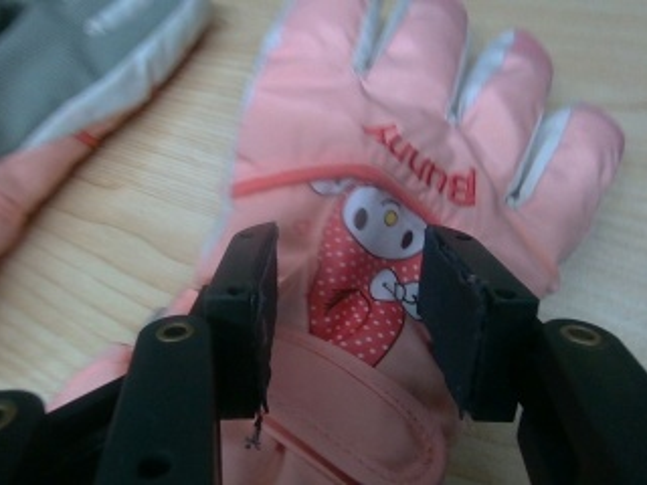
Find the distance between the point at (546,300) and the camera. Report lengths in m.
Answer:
0.132 m
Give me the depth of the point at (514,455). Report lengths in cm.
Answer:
11.7 cm
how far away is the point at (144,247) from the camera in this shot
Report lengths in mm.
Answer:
159 mm
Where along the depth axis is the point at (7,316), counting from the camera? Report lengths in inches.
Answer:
6.1 in
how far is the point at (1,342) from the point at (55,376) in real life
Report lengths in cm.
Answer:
2.8 cm
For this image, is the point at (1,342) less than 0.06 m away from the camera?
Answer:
no
